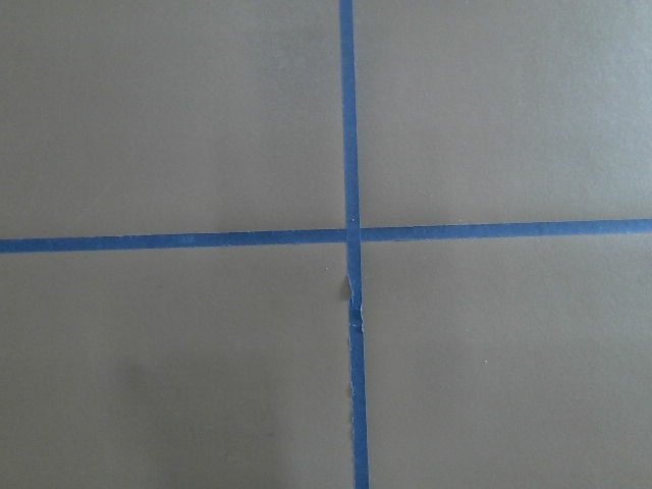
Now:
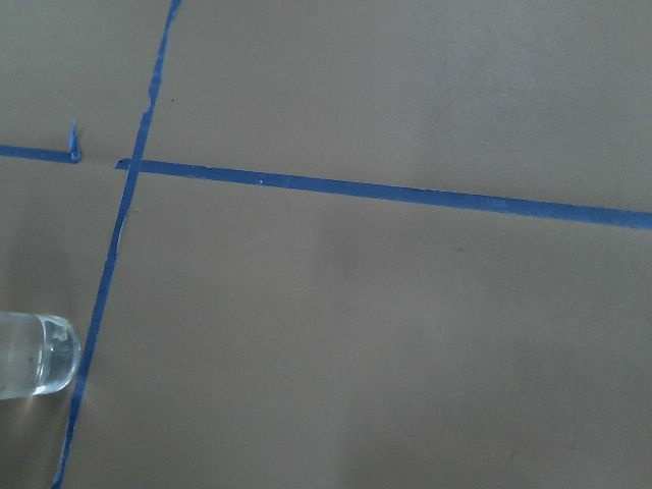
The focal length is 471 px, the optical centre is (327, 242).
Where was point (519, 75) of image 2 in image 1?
[191, 120]
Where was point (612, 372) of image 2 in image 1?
[296, 365]
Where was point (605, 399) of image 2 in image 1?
[293, 388]
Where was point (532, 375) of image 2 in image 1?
[235, 382]
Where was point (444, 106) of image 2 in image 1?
[130, 154]
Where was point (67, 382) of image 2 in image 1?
out of view
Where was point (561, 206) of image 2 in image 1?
[240, 233]
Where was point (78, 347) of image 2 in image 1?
out of view
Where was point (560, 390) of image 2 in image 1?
[259, 389]
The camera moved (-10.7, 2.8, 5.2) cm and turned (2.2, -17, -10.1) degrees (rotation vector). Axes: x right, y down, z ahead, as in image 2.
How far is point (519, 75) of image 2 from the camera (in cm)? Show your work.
Match in image 1: (191, 120)
Lens distortion: small
Without the rotation = (191, 120) rotated by (-2.2, 17, 10.1) degrees = (355, 134)
Disparity in x = 355 - 519 = -164 px
Pixels from centre = 355 - 327 = 28 px
Depth = (focal length * move right - pixels from centre * move ahead) / disparity = (471 * (-10.7) - 28 * 5.2) / (-164) = (-5039.7 - 145.6) / (-164) = -5185.3 / (-164) = 31.6 cm
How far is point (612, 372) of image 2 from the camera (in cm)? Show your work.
Match in image 1: (296, 365)
Lens distortion: small
Without the rotation = (296, 365) rotated by (-2.2, 17, 10.1) degrees = (414, 392)
Disparity in x = 414 - 612 = -198 px
Pixels from centre = 414 - 327 = 87 px
Depth = (focal length * move right - pixels from centre * move ahead) / disparity = (471 * (-10.7) - 87 * 5.2) / (-198) = (-5039.7 - 452.4) / (-198) = -5492.1 / (-198) = 27.7 cm
